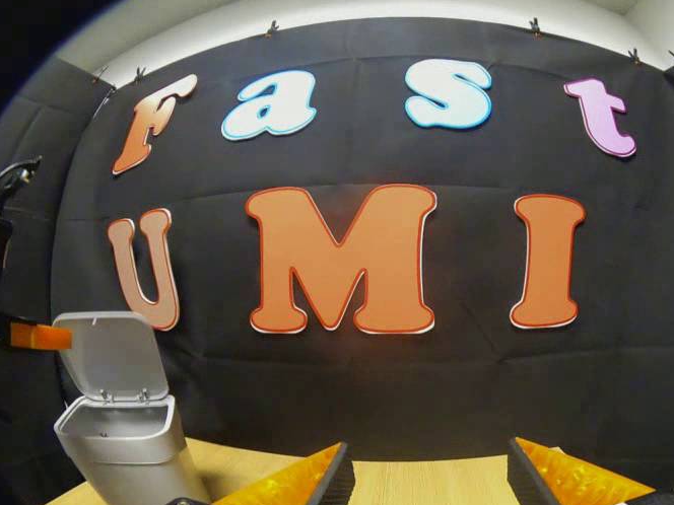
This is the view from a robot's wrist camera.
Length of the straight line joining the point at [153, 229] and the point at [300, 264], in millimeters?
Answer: around 366 mm
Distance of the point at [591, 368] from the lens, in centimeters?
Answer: around 50.6 cm
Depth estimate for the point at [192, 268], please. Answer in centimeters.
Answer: around 64.9 cm
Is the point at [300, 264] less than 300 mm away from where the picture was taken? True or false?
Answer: false
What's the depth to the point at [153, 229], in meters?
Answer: around 0.651 m
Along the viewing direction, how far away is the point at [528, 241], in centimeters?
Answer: around 55.3 cm
